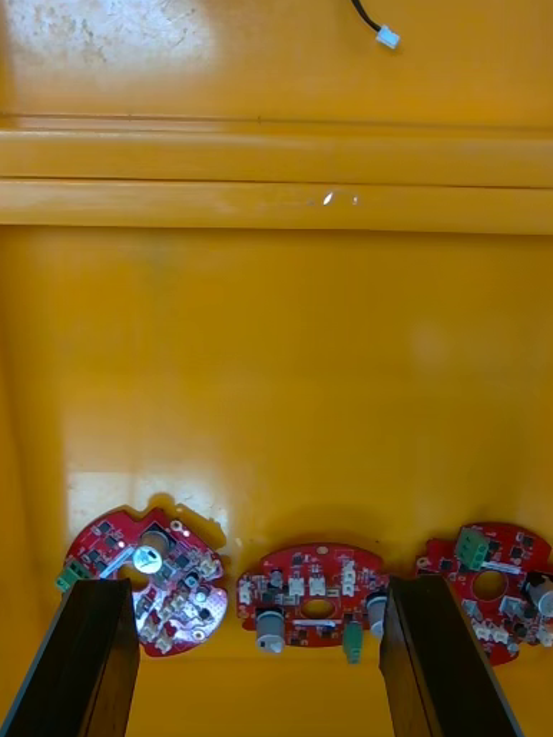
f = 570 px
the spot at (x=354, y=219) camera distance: 185 millimetres.
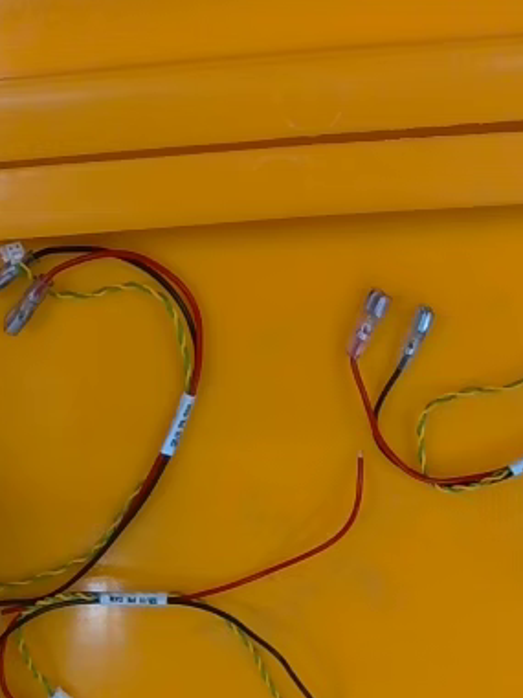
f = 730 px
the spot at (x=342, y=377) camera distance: 237 millimetres.
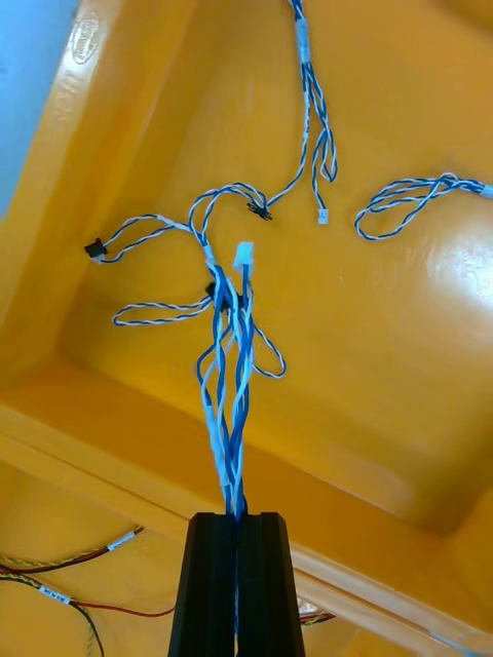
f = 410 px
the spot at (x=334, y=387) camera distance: 258 millimetres.
